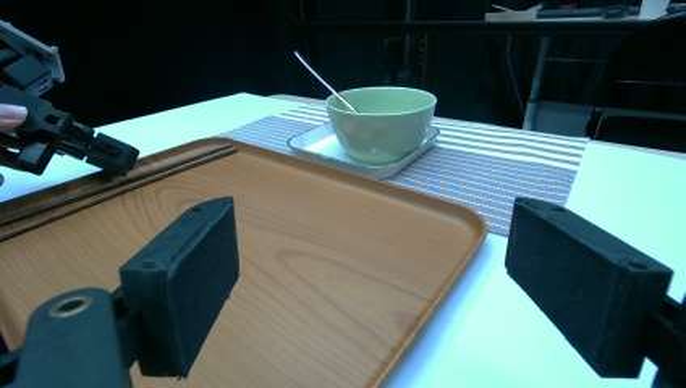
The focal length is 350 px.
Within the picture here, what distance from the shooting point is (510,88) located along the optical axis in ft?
5.22

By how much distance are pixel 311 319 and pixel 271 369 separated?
1.39 inches

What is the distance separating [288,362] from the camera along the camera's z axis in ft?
0.58

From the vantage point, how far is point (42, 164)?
322 millimetres

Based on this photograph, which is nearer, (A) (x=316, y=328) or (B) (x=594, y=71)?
(A) (x=316, y=328)

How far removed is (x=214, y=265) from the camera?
8.4 centimetres

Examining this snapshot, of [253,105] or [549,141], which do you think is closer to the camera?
[549,141]

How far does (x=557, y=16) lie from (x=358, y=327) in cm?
126.3

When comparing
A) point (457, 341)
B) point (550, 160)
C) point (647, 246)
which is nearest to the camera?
point (457, 341)

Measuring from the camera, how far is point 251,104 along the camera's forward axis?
67.1 cm

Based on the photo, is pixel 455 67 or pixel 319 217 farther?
pixel 455 67

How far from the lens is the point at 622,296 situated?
0.213ft

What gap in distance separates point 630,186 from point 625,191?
14mm

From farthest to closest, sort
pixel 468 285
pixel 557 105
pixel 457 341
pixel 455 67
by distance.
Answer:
pixel 455 67
pixel 557 105
pixel 468 285
pixel 457 341

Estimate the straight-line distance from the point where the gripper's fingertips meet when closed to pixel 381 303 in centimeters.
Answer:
11.3

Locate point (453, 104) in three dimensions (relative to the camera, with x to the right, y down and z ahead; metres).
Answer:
(0.552, -0.442, 1.741)

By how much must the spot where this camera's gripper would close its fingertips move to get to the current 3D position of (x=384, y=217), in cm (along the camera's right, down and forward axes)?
(2.6, 1.3, 17.9)

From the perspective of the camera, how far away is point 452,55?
64.96 inches

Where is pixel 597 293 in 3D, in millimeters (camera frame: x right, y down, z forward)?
(51, 20, 70)

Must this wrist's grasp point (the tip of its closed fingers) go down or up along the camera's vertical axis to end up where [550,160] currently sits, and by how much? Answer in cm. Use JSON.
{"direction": "up", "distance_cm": 4.2}

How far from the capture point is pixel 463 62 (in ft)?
5.38

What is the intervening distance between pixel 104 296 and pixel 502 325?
195 mm

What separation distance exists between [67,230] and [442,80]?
169.7 cm

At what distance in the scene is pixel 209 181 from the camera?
36.8 cm

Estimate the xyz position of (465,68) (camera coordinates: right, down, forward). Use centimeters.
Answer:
(57.8, -58.8, 165.1)

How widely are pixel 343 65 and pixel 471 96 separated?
0.63m

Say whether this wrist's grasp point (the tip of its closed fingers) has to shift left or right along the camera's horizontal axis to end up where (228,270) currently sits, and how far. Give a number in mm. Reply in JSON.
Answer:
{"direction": "left", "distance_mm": 39}
